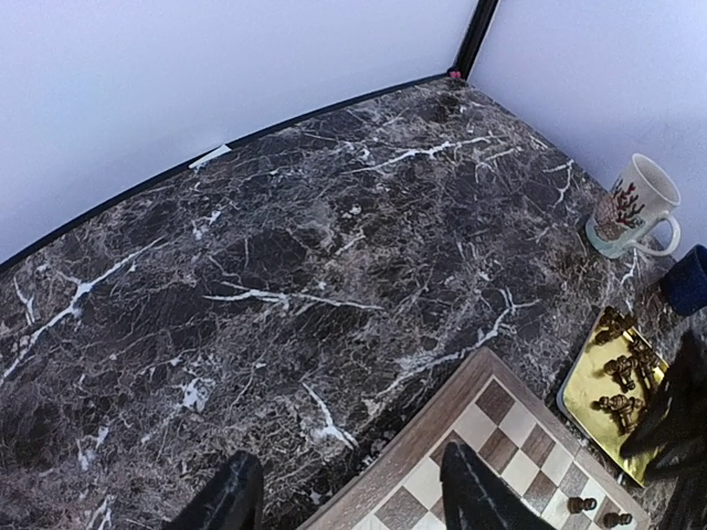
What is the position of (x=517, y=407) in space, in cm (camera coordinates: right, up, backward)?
(15.1, -12.4, -29.2)

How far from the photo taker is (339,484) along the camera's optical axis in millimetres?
268

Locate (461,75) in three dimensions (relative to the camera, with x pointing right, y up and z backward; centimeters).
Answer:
(26.2, 42.7, -74.8)

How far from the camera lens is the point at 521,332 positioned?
1.229 ft

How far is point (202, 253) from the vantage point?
0.366 m

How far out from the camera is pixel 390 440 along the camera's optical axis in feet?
0.967

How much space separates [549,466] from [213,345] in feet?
1.040

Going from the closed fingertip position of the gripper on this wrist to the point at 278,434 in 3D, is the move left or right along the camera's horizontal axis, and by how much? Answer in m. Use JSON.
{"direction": "left", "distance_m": 0.055}

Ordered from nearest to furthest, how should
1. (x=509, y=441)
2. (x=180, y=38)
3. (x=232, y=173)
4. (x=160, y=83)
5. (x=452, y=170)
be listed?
(x=509, y=441) < (x=180, y=38) < (x=160, y=83) < (x=232, y=173) < (x=452, y=170)

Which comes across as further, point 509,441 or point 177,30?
point 177,30

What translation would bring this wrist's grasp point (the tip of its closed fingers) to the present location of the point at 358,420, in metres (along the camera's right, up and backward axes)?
(0.010, -0.075, -0.209)

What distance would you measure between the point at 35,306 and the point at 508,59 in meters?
0.891

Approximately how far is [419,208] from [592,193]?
1.181 feet

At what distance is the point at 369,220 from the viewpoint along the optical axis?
42.5cm

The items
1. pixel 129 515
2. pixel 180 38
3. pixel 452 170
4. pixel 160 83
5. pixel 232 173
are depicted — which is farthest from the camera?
pixel 452 170

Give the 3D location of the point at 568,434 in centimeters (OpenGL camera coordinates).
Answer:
(20.7, -15.5, -28.5)

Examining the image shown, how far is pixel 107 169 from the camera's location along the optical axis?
37.4 centimetres

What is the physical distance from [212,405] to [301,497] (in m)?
0.104

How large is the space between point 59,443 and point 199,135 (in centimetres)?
38.4

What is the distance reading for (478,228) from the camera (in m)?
0.449

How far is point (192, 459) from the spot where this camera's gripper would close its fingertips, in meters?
0.230

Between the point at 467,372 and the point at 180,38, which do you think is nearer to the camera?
the point at 467,372

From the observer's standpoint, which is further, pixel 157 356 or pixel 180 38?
pixel 180 38

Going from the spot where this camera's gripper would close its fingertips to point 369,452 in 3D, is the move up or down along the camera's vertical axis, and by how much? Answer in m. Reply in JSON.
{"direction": "down", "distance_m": 0.099}

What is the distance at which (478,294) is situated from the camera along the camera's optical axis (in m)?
0.394

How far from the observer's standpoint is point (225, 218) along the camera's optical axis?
0.395 meters

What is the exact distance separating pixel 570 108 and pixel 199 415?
2.585 feet
